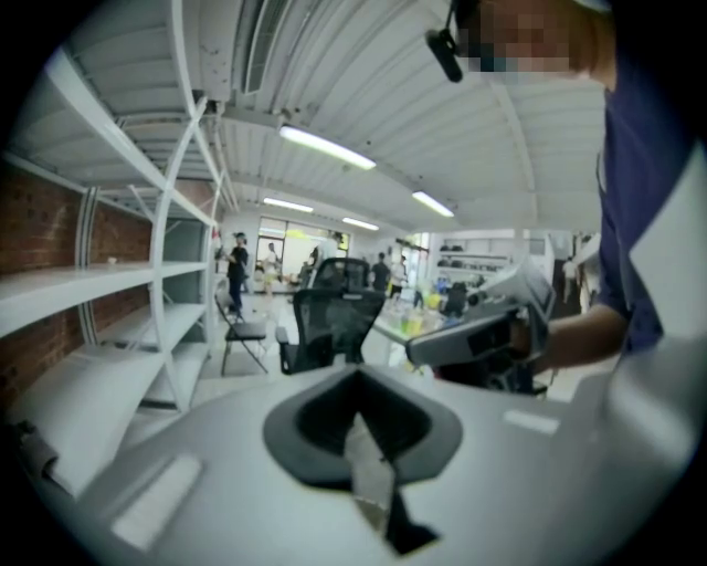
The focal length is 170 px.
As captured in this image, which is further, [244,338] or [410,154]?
[410,154]

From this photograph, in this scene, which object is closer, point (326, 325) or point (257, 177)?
point (326, 325)

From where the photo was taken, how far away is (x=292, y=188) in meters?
3.25

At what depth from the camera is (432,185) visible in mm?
2667

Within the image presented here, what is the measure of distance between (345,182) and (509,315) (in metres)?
3.63

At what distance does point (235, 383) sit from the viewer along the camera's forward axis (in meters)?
1.15

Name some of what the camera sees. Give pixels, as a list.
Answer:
- cloth (370, 470)

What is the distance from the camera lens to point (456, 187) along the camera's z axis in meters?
2.54

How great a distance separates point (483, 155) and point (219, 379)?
393.2 centimetres

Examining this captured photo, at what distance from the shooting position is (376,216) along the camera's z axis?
4338mm

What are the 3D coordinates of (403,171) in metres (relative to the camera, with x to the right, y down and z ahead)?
(0.819, -1.885, 2.447)

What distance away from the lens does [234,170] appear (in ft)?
8.30

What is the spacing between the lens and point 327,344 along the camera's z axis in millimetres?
899

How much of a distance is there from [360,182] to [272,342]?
3.21m

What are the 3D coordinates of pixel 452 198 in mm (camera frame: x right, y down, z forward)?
(2021, -1772, 2962)

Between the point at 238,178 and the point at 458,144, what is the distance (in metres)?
3.91

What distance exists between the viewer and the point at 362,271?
2.918ft

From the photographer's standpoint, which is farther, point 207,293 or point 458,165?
point 458,165
